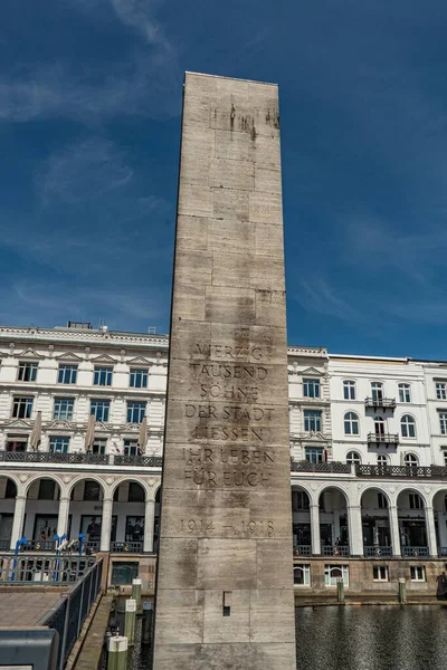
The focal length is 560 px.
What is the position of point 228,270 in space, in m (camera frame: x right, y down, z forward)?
(0.12, -1.49, 12.97)

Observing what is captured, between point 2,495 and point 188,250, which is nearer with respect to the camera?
point 188,250

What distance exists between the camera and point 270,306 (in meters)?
12.9

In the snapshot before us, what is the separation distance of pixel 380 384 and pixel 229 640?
4880cm

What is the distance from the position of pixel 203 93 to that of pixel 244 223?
3.64 m

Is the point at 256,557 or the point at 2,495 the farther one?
the point at 2,495

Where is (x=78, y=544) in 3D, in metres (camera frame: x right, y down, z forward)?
(-11.40, 16.50, 44.03)

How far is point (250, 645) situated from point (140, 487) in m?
41.9

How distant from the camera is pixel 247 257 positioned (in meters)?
13.1

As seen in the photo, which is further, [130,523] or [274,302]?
[130,523]

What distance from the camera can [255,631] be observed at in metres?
10.9

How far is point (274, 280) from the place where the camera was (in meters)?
13.1

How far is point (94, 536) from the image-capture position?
1900 inches

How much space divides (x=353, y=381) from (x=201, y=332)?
46.3 metres

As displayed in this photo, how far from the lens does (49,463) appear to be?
148ft

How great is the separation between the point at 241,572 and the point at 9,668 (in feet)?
22.7

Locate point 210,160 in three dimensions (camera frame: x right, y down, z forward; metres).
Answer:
(-0.31, -4.27, 13.66)

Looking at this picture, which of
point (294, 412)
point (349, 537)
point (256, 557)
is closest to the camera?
point (256, 557)

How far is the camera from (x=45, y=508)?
48500 millimetres

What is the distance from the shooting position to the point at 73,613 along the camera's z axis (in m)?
14.4

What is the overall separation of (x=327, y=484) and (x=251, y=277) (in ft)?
127

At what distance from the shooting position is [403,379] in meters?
57.2

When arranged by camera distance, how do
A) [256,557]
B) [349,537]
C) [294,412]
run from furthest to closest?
[294,412] → [349,537] → [256,557]
